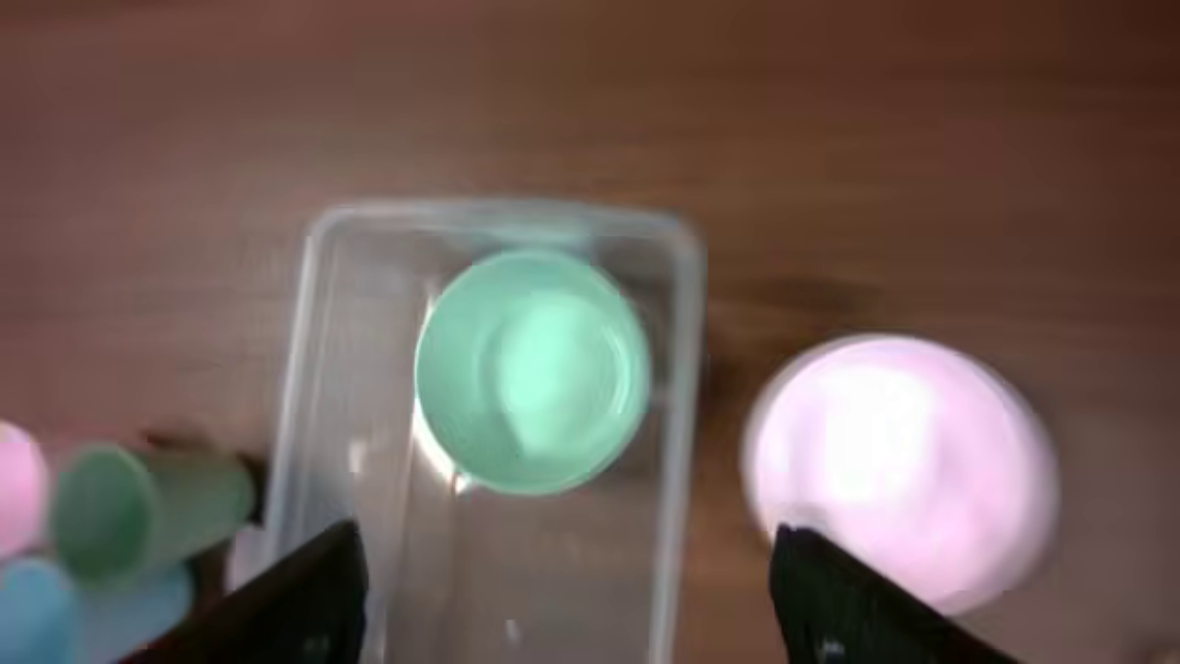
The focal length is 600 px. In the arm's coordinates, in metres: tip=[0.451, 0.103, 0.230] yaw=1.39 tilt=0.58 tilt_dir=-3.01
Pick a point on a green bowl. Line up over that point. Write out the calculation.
Green bowl: at (535, 360)
Spot straight below the gripper: (672, 444)
Gap right in the picture: about -0.077 m
Gap up in the picture: about 0.046 m
Picture right, in the arm's axes = (cos(yaw), sin(yaw)) = (cos(1.39), sin(1.39)) = (0.180, 0.984)
Picture up, in the arm's axes = (-sin(yaw), cos(yaw)) = (-0.984, 0.180)
Move = gap right * picture right + gap up * picture up = -0.077 * (0.180, 0.984) + 0.046 * (-0.984, 0.180) = (-0.059, -0.067) m
Target = tip + move = (0.451, 0.103) + (-0.059, -0.067) = (0.392, 0.036) m
Distance to move = sqrt((-0.059)^2 + (-0.067)^2) = 0.089 m
Lined up before the move (within 0.02 m)? 0.089 >= 0.02, so no
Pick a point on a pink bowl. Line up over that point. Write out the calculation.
Pink bowl: at (898, 458)
Spot straight below the gripper: (672, 444)
Gap right in the picture: about 0.115 m
Gap up in the picture: about -0.004 m
Picture right, in the arm's axes = (cos(yaw), sin(yaw)) = (cos(1.39), sin(1.39)) = (0.180, 0.984)
Picture up, in the arm's axes = (-sin(yaw), cos(yaw)) = (-0.984, 0.180)
Move = gap right * picture right + gap up * picture up = 0.115 * (0.180, 0.984) + (-0.004) * (-0.984, 0.180) = (0.025, 0.112) m
Target = tip + move = (0.451, 0.103) + (0.025, 0.112) = (0.476, 0.215) m
Distance to move = sqrt(0.025^2 + 0.112^2) = 0.115 m
Lined up before the move (within 0.02 m)? 0.115 >= 0.02, so no
